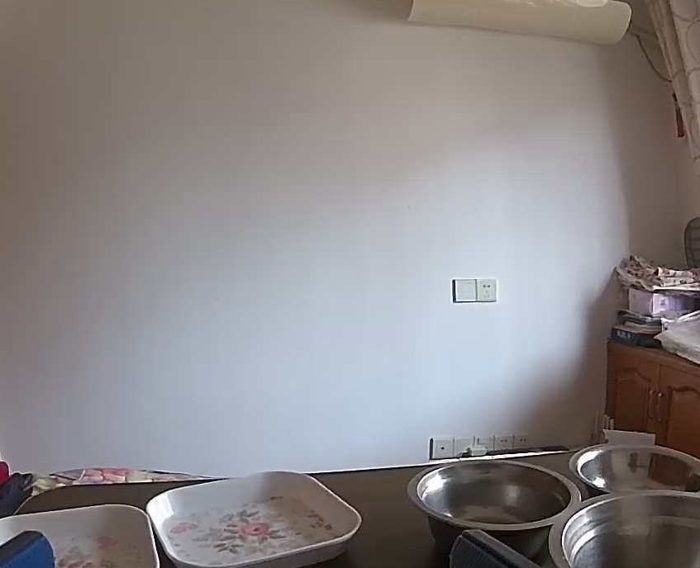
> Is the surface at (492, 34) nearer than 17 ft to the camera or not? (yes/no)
yes
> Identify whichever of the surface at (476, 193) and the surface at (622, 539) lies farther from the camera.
Probably the surface at (476, 193).
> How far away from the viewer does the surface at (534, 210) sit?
Approximately 7.5 ft.
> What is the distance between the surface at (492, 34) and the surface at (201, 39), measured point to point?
About 3.7 ft.
